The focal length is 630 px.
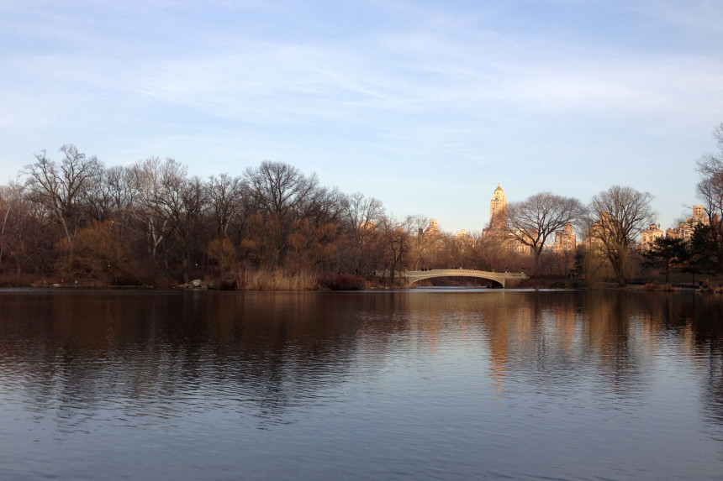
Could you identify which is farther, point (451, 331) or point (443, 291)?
point (443, 291)

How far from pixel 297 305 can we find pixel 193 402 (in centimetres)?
2864

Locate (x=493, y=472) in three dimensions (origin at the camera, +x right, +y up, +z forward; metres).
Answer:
(1.75, -3.09, 8.40)

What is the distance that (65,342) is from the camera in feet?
68.4

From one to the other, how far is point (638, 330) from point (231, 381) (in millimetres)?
19571

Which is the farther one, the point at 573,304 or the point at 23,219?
the point at 23,219

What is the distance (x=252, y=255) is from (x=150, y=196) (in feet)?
48.2

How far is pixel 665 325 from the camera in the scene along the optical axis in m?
29.5

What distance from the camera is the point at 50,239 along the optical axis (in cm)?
7594

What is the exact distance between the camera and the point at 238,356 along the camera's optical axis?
18.0 m

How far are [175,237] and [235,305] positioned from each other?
39420 mm

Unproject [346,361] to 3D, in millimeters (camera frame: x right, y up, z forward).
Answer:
(-404, -3324, 17312)

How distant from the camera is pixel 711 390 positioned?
45.4ft

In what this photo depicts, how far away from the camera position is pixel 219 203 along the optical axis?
79500 mm

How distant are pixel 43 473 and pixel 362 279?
66.5 metres

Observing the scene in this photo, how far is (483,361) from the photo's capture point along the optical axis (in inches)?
693

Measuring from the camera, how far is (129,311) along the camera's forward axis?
3531 cm

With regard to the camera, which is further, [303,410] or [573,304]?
[573,304]

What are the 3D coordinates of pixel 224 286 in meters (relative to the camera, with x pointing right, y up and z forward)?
(-14.78, -5.00, 68.19)

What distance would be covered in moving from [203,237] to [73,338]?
2261 inches

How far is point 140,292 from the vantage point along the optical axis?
60.3 metres

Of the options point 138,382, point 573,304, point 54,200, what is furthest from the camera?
point 54,200

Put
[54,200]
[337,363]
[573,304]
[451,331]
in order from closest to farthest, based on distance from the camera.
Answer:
[337,363], [451,331], [573,304], [54,200]
